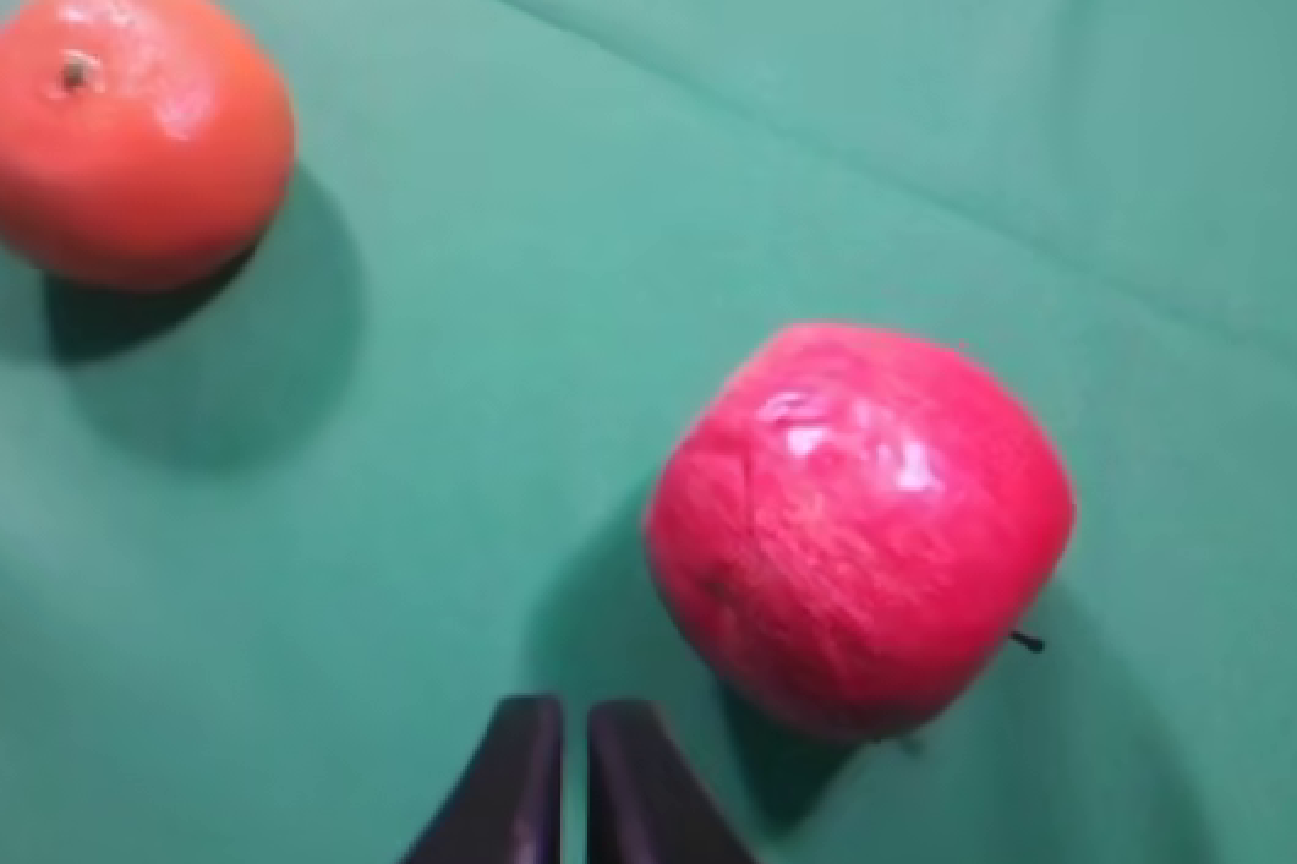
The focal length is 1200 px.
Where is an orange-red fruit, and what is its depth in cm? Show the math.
Location: (123, 123)
Edges: (13, 247), (237, 24)
Apparent size = √((237 - 13)² + (247 - 24)²) = 316 px
Physical size ≈ 7.4 cm
Depth = focal length × physical size / apparent size = 1200 × 7.4 / 316 = 28.1 cm
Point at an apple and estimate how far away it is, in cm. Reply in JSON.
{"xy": [860, 525], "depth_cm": 20.6}
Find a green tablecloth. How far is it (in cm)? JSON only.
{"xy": [522, 199], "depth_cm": 31.6}
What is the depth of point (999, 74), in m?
0.314
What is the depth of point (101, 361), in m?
0.313
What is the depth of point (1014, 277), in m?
0.297
